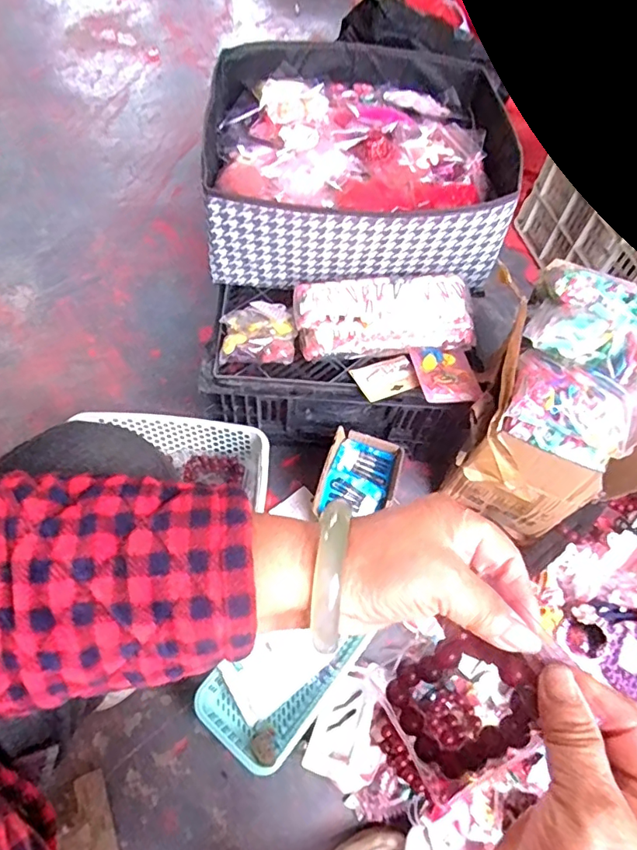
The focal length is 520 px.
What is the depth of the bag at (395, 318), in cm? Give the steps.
Edges: (295, 324), (471, 309)
Real size ≈ 23.6 cm
Apparent size = √((471 - 295)² + (324 - 309)²) = 177 px
Distance from the camera = focal length · real size / apparent size = 520 · 23.6 / 177 = 69.3 cm
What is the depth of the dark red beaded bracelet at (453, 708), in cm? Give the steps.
Edges: (438, 642), (501, 756)
Real size ≈ 6.9 cm
Apparent size = √((501 - 438)² + (756 - 642)²) = 130 px
Distance from the camera = focal length · real size / apparent size = 520 · 6.9 / 130 = 27.6 cm
